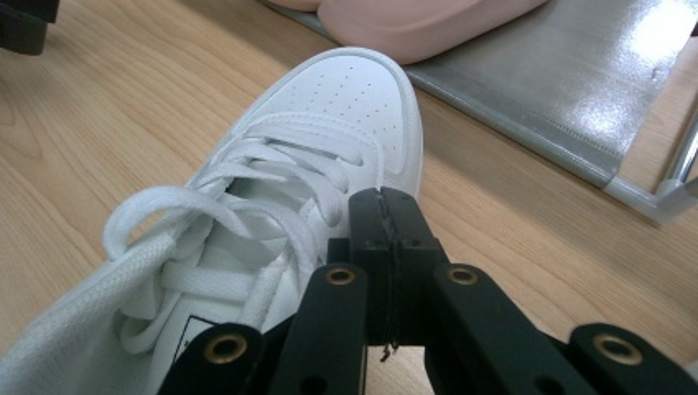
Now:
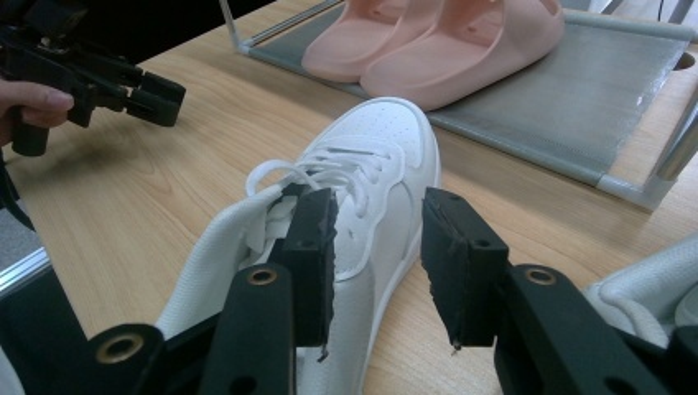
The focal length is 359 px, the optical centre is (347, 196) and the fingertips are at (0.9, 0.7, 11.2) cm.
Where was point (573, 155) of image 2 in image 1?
[579, 144]
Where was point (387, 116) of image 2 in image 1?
[358, 80]
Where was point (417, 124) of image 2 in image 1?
[399, 97]
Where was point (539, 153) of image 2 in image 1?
[539, 138]
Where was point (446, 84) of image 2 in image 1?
[432, 30]
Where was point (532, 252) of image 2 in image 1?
[525, 275]
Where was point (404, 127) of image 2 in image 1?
[381, 102]
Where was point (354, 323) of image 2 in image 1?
out of view
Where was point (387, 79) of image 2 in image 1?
[355, 15]
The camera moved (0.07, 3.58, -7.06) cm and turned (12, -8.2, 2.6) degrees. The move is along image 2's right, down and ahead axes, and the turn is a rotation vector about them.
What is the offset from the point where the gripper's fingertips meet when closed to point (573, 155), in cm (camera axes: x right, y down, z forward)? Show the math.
Match in image 1: (579, 144)
Lens distortion: small
Without the rotation = (579, 144) rotated by (-12, 8.2, -2.6) degrees = (655, 205)
Disparity in x = 655 - 573 = 82 px
Pixels from centre = 655 - 347 = 308 px
Depth = (focal length * move right - pixels from centre * move ahead) / disparity = (359 * 0.07 - 308 * (-7.06)) / 82 = (25.13 - (-2174.48)) / 82 = 2199.61 / 82 = 26.8 cm
Right of the camera = (x - centre x) * depth / focal length = (573 - 347) * 26.8 / 359 = 16.9 cm
Down from the camera = (y - centre y) * depth / focal length = (155 - 196) * 26.8 / 359 = -3.1 cm
Offset = (right, down, depth) - fingertips = (16.9, -3.1, 26.8) - (0.9, 0.7, 11.2) = (16.0, -3.8, 15.6) cm
Is that point where the fingertips would close? no
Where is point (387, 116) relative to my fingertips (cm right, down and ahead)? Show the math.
Match in image 1: (358, 80)
Lens distortion: small
Without the rotation = (358, 80) rotated by (-12, 8.2, -2.6) degrees = (405, 156)
Disparity in y = 156 - 116 = 40 px
Pixels from centre = 156 - 196 = -40 px
Depth = (focal length * move down - pixels from centre * move ahead) / disparity = (359 * 3.58 - (-40) * (-7.06)) / 40 = (1285.22 - 282.4) / 40 = 1002.82 / 40 = 25.1 cm
Right of the camera = (x - centre x) * depth / focal length = (387 - 347) * 25.1 / 359 = 2.8 cm
Down from the camera = (y - centre y) * depth / focal length = (116 - 196) * 25.1 / 359 = -5.6 cm
Offset = (right, down, depth) - fingertips = (2.8, -5.6, 25.1) - (0.9, 0.7, 11.2) = (1.9, -6.3, 13.9) cm
Is that point where the fingertips would close? no
